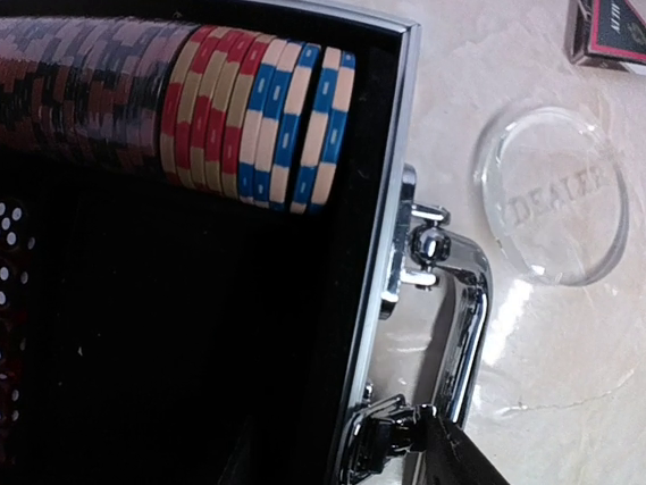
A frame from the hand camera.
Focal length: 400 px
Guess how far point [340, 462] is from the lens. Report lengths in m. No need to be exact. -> 0.08 m
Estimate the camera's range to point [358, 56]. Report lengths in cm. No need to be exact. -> 9 cm
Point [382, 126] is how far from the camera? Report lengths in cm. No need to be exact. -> 8 cm
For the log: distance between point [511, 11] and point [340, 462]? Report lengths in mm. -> 162 mm
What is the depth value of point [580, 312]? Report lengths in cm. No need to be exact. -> 12 cm
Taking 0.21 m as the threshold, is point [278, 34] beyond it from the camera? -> no
